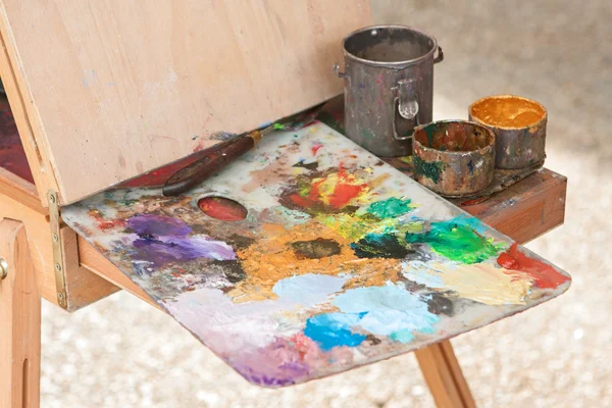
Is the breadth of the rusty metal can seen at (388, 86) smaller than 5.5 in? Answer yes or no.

yes

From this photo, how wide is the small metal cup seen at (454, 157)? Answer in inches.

2.1

